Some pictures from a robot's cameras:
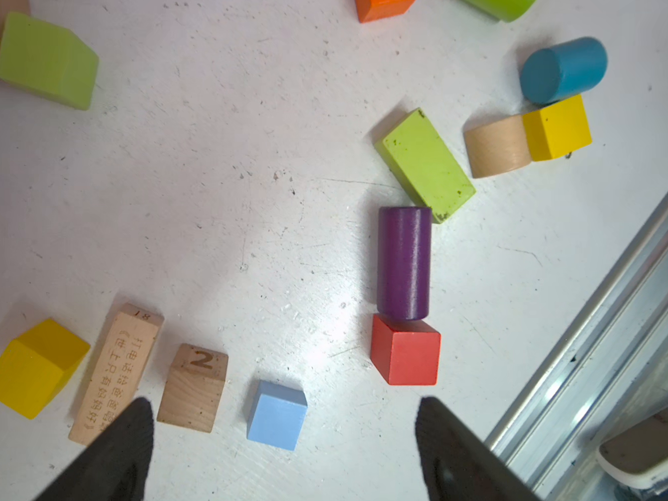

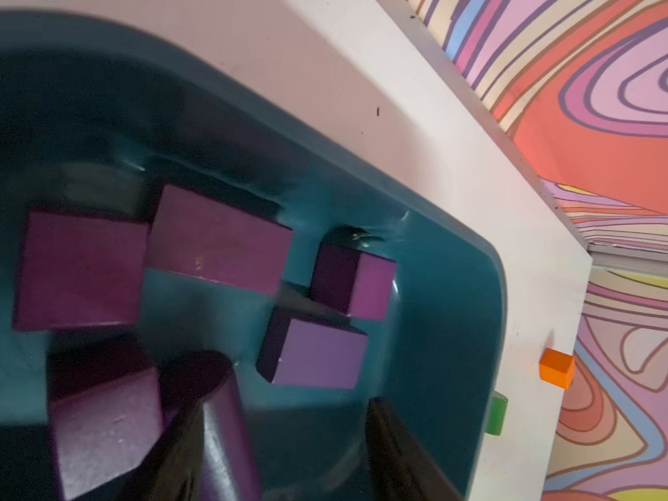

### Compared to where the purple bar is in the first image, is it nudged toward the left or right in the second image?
Left

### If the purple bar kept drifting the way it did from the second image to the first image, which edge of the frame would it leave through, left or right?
Right

